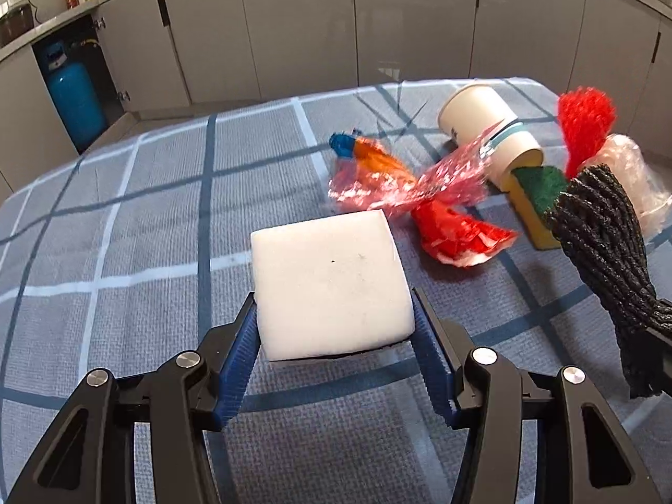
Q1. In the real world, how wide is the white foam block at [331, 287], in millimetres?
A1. 55 millimetres

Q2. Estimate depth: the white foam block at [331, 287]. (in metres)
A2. 0.11 metres

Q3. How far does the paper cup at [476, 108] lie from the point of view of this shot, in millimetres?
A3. 248 millimetres

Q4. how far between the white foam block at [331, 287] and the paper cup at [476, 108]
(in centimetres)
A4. 22 centimetres

